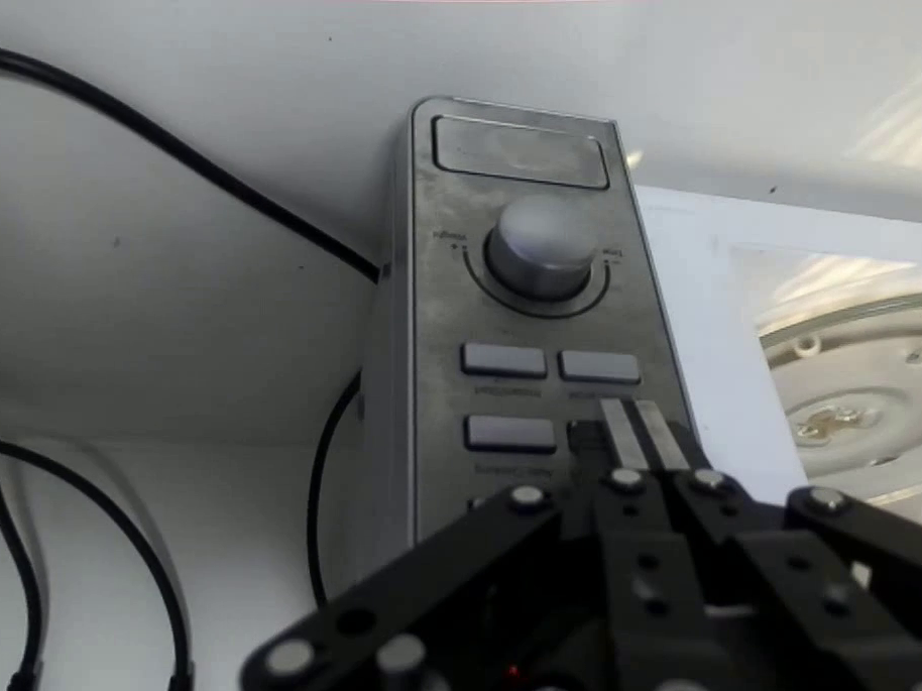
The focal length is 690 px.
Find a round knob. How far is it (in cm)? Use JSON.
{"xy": [541, 248], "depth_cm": 19.6}
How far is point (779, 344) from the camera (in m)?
0.331
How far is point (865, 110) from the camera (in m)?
0.280
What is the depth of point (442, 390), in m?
0.175
